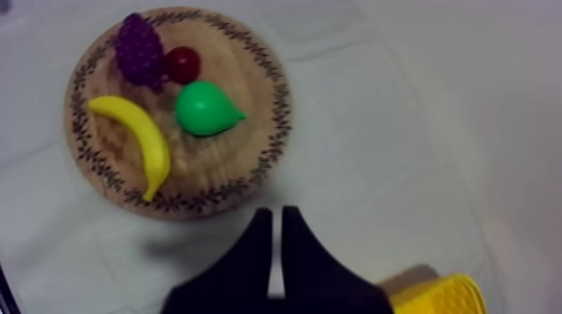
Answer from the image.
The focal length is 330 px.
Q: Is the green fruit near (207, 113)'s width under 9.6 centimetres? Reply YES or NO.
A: YES
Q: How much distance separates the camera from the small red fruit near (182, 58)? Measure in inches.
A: About 14 inches
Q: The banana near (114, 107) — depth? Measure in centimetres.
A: About 34 centimetres
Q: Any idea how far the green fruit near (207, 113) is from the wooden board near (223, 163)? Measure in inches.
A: About 3 inches
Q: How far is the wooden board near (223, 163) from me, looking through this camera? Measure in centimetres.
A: About 39 centimetres
